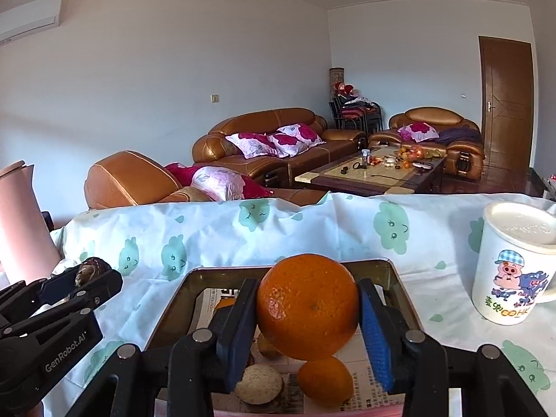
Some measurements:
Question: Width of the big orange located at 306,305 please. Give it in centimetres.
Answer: I'd estimate 4.0 cm.

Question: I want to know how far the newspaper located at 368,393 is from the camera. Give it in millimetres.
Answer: The depth is 157 mm.

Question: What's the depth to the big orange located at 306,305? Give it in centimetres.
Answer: The camera is 9.6 cm from the big orange located at 306,305.

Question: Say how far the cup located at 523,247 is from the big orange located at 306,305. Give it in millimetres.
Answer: Approximately 177 mm.

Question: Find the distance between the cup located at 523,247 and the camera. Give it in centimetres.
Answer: Maybe 15.2 cm.

